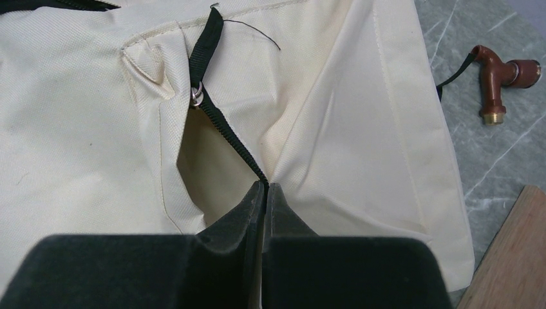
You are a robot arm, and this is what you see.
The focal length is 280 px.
Question: what's the real distance the black strap located at (222, 123) to the point at (189, 261)
I need it in millimeters.
Answer: 159

Question: Let me know the depth of the black strap located at (222, 123). I need it in millimeters.
Answer: 186

Question: Which has more distance from the camera: the point at (189, 261) or the point at (48, 57)?
Answer: point at (48, 57)

Question: What's the distance from my viewpoint to the point at (111, 114), in millimeters?
Answer: 177

Question: How far away does the point at (17, 104) sit from the point where this was shot, in millimeters?
Answer: 164

Question: Calculate the distance from the point at (111, 114) to the point at (17, 104). I need it in millimeters.
Answer: 51

Question: Distance from camera: which is greater, the point at (428, 223) or the point at (56, 33)?
Answer: point at (428, 223)

Question: Depth of the point at (244, 184) from the viewer, in millimeters?
Answer: 207

